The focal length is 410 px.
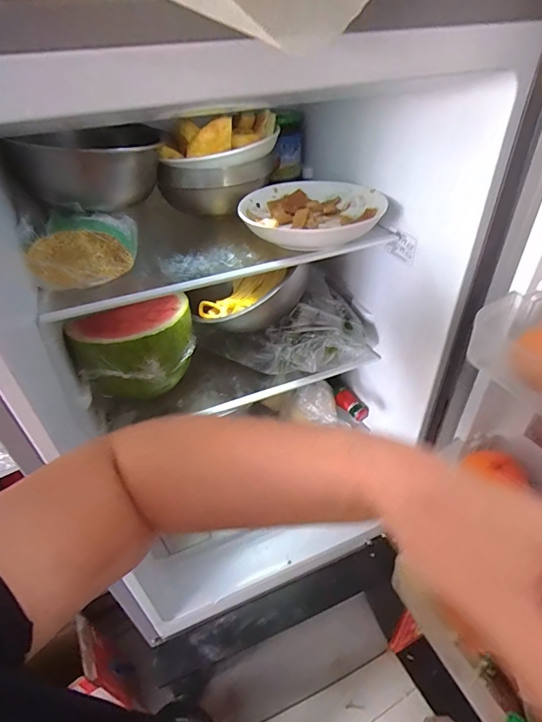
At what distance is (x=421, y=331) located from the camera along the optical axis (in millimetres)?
552

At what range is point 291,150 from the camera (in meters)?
0.640

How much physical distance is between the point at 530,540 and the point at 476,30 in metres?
0.364

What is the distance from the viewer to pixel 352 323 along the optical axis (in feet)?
2.035

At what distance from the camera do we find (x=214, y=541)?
0.749m

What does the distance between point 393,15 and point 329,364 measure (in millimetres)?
427

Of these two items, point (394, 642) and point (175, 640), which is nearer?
point (175, 640)

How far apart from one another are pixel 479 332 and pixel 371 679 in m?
1.147

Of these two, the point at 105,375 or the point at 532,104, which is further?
the point at 105,375

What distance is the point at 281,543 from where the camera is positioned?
0.764 metres

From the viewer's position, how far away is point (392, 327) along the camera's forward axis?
0.604 m

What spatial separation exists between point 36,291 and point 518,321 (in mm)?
476

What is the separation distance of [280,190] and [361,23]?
0.309 metres

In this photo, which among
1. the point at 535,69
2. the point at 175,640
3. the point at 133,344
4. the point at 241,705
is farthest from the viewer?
the point at 241,705

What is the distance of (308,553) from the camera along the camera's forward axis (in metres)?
0.737

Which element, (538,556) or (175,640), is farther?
(175,640)

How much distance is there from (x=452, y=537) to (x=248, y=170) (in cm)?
50.8

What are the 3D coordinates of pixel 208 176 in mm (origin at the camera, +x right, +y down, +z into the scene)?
(-82, -243, 533)

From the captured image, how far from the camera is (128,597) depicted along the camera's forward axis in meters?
0.660

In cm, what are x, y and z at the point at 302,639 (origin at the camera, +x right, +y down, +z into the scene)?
(8.3, 74.0, 107.6)

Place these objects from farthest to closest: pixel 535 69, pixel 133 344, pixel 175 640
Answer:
pixel 175 640 > pixel 133 344 > pixel 535 69

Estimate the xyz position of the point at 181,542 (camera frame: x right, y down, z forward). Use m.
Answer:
(-0.164, 0.333, 0.745)

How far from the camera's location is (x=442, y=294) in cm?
48.5
